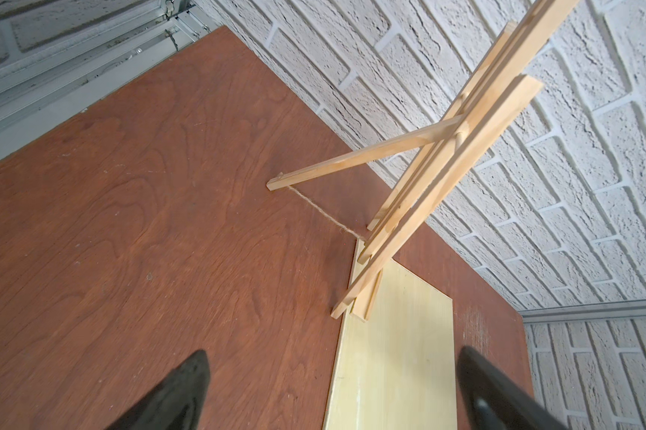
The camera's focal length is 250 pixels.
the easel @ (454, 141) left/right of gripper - right
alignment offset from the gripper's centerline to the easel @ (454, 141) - 11.0 cm right, 3.8 cm up
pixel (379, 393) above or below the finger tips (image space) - below
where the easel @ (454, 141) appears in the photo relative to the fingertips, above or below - above
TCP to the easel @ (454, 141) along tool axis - 17.2 cm
